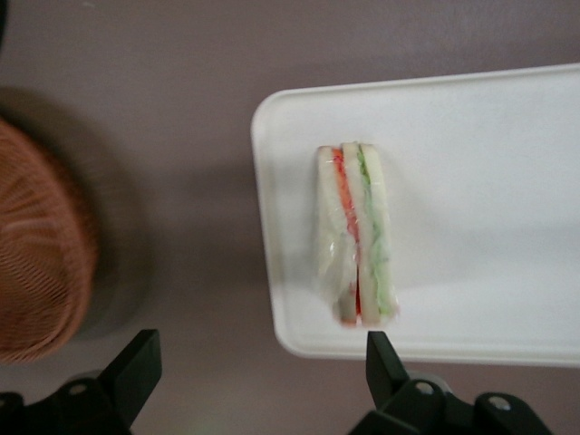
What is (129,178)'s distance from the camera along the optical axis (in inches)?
13.56

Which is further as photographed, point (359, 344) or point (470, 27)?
point (359, 344)

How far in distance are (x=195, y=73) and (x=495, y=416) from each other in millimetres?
309

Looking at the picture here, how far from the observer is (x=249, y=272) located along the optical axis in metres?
0.358

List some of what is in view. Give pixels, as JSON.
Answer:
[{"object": "clear-wrapped triangular sandwich", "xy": [354, 234]}]

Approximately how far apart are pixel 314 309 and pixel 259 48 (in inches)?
9.72

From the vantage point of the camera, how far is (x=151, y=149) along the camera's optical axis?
0.331 m

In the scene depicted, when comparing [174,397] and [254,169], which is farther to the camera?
[174,397]

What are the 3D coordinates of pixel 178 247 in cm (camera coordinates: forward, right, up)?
(36.2, -11.8, -2.6)

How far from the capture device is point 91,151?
1.120 ft

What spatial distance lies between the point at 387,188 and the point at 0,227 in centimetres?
40.3

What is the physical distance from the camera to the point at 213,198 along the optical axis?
0.338m

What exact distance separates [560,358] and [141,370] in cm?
37.9

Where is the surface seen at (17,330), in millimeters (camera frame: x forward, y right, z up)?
(378, -297, -117)

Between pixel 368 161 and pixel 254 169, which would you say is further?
pixel 254 169

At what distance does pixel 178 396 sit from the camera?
1.420 ft

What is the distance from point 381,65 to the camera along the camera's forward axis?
27.7 cm

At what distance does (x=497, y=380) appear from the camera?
1.155ft
